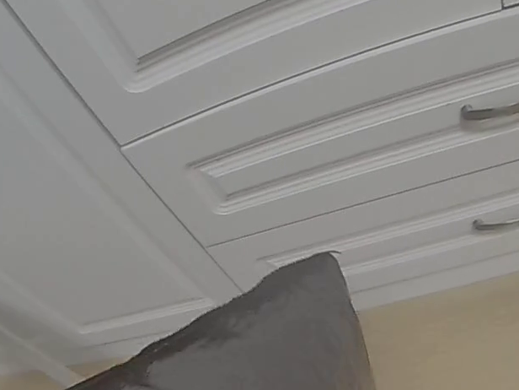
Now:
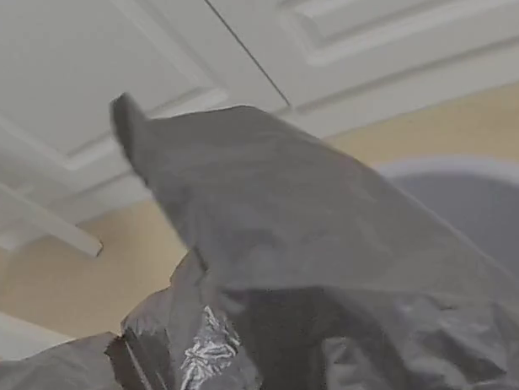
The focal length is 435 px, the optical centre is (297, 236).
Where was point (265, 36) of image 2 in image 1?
[246, 274]
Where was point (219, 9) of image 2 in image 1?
[216, 258]
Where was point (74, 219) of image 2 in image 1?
[71, 363]
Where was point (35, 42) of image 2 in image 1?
[75, 258]
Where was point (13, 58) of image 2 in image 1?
[55, 264]
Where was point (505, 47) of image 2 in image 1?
[414, 280]
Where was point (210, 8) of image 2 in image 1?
[210, 257]
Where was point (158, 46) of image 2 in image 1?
[169, 273]
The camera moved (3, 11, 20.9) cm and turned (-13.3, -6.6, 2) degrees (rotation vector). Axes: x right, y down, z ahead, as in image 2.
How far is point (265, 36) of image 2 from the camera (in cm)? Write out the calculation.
In image 1: (246, 274)
Lens distortion: too large to triangulate
Estimated depth: about 41.2 cm
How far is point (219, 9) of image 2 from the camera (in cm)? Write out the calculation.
In image 1: (216, 258)
Lens distortion: too large to triangulate
Estimated depth: about 38.3 cm
